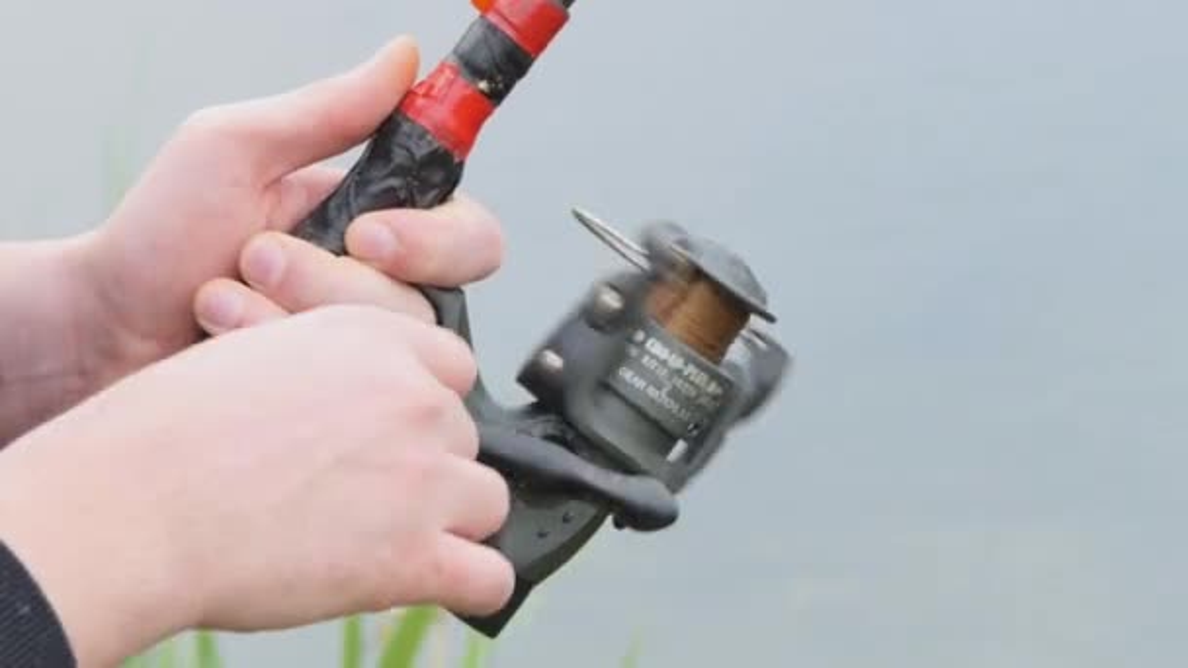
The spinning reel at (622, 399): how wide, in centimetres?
Roughly 9.2 cm.
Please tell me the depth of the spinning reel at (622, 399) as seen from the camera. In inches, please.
Roughly 40.5 in.
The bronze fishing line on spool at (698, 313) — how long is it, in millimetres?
Roughly 27 mm.
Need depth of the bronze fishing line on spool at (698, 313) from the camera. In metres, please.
Roughly 1.026 m.
